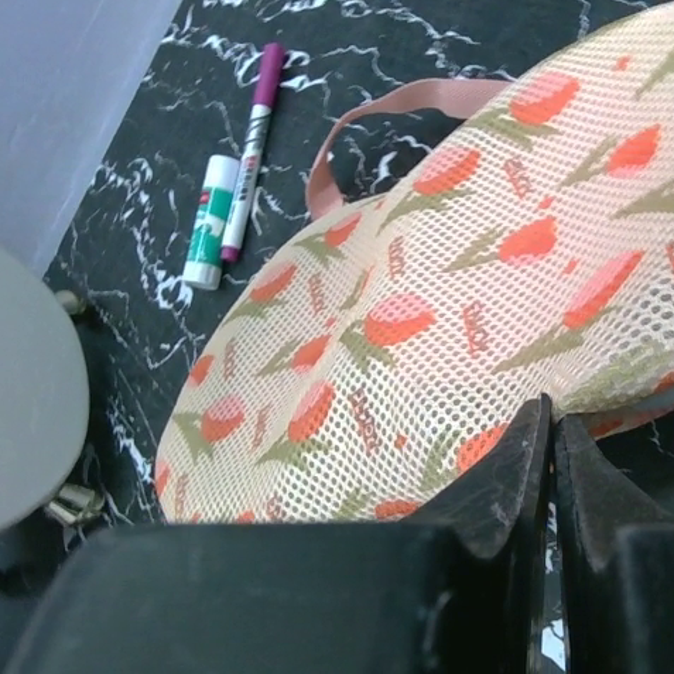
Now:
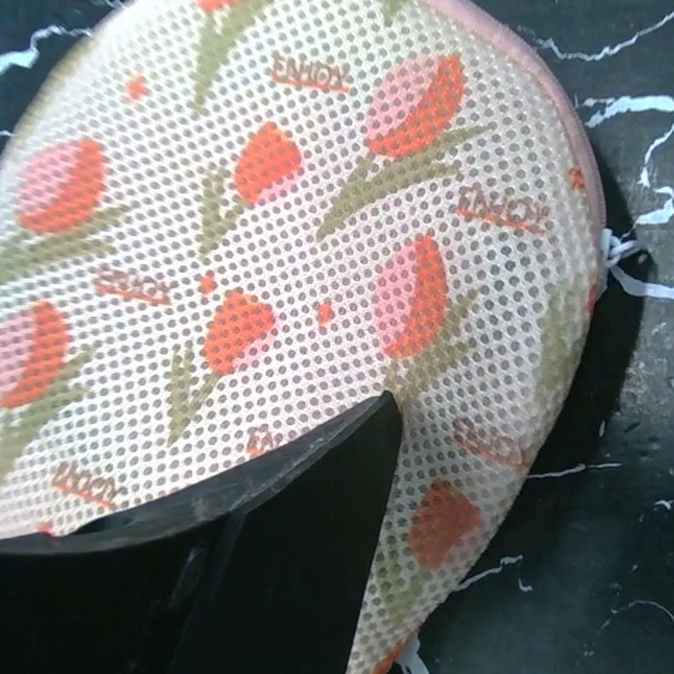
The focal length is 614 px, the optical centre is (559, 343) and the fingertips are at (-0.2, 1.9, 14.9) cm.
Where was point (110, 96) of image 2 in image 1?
[607, 61]
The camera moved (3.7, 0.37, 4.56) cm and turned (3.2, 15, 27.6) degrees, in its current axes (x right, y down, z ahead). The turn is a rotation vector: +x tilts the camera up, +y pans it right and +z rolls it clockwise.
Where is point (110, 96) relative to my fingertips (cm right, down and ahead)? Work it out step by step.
Same point in image 1: (607, 61)
Lens distortion: small
Corrected for the turn = (607, 61) rotated by (-3.2, -15, -27.6) degrees = (320, 138)
Parallax in x = 320 − 110 = 210 px
Pixels from centre = 320 − 559 = -239 px
Depth = (focal length × move right − pixels from centre × move ahead) ÷ parallax = (614 × 3.7 − (-239) × 4.56) ÷ 210 = (2271.8 − (-1089.84)) ÷ 210 = 3361.64 ÷ 210 = 16.0 cm
Right of the camera ≈ -11.9 cm
Down from the camera ≈ -6.5 cm
Offset = (right, down, depth) − fingertips = (-11.9, -6.5, 16.0) − (-0.2, 1.9, 14.9) = (-11.7, -8.4, 1.1) cm
Would closing now pinch that exact spot? no
